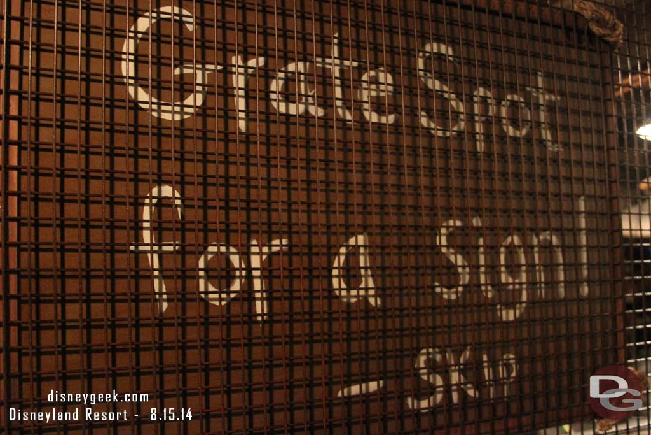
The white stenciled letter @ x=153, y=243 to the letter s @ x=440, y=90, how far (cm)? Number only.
52.3
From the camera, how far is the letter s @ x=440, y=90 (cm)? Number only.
108.5
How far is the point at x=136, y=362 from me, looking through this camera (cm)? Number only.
90.6
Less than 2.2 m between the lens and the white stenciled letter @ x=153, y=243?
yes
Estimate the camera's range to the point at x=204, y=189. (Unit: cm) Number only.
94.7
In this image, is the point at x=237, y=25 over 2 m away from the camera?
no
